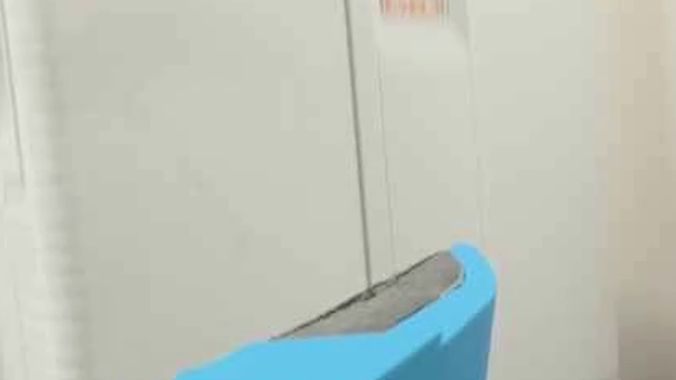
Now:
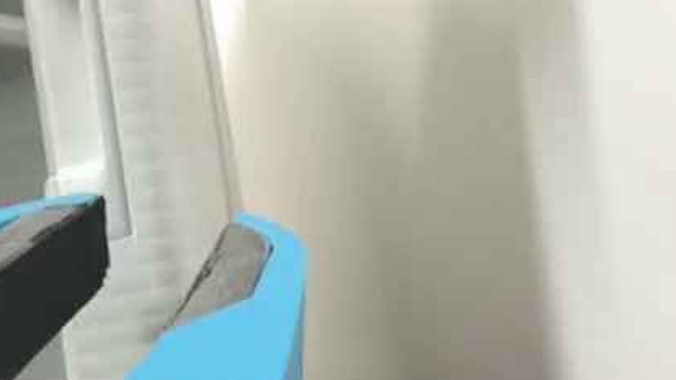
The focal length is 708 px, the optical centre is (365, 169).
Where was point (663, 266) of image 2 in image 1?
out of view
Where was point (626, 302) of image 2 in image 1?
out of view
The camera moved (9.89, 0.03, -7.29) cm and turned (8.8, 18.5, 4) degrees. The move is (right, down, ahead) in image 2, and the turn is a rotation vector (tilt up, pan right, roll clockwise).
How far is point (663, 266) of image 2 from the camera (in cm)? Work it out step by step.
In image 1: out of view, so can't triangulate
Depth by eye ≈ 21.1 cm
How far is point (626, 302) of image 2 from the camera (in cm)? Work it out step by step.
In image 1: out of view, so can't triangulate
Depth by eye ≈ 22.0 cm
